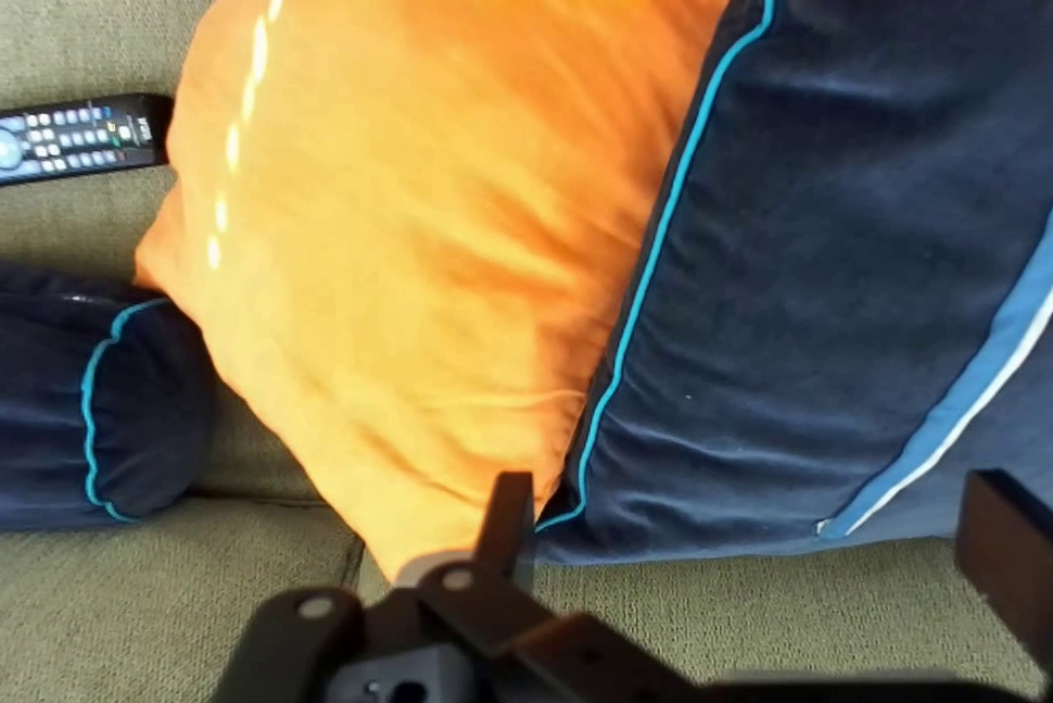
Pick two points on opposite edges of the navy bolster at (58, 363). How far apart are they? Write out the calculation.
True size ≈ 17.4 cm
Edge pixels: (58, 272), (58, 530)
Size in the image = 530 − 272 = 258 px
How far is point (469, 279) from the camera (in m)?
0.365
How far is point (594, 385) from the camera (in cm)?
36.5
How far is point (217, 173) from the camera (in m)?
0.432
